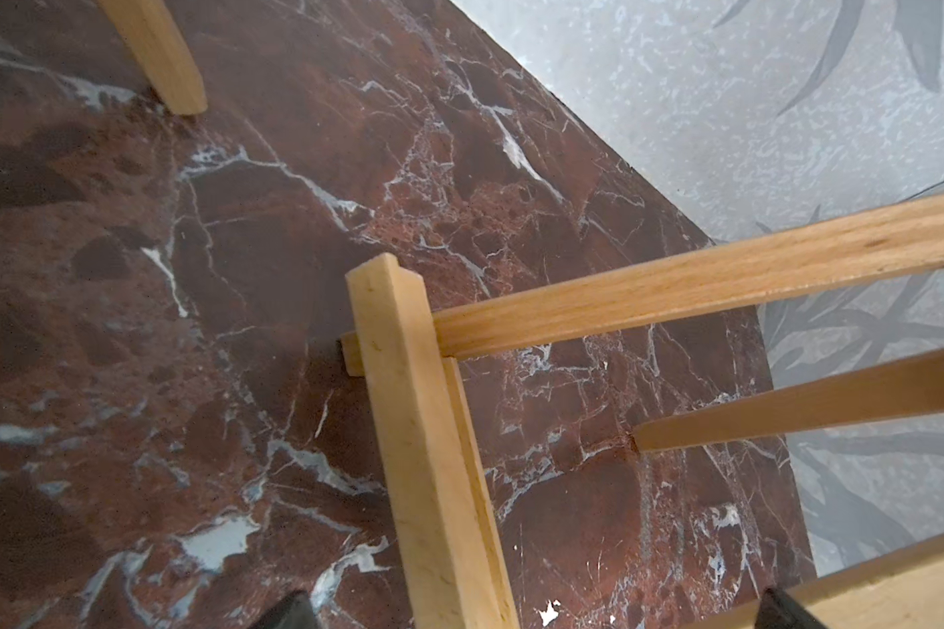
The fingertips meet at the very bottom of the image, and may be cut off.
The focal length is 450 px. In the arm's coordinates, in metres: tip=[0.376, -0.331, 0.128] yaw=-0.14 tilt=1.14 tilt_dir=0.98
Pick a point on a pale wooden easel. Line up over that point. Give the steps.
Pale wooden easel: pixel (439, 515)
Where the gripper would land: (325, 612)
Error right in the image: about 0.011 m
Error up in the image: about 0.027 m
Image right, in the arm's axes = (cos(yaw), sin(yaw)) = (cos(-0.14), sin(-0.14)) = (0.990, -0.140)
Image up, in the arm's axes = (-sin(yaw), cos(yaw)) = (0.140, 0.990)
Move = error right * image right + error up * image up = 0.011 * (0.990, -0.140) + 0.027 * (0.140, 0.990) = (0.015, 0.025) m
New position = tip + move = (0.376, -0.331) + (0.015, 0.025) = (0.391, -0.306) m
Length of the move = sqrt(0.015^2 + 0.025^2) = 0.029 m
Lined up before moving (within 0.02 m)? 0.029 >= 0.02, so no
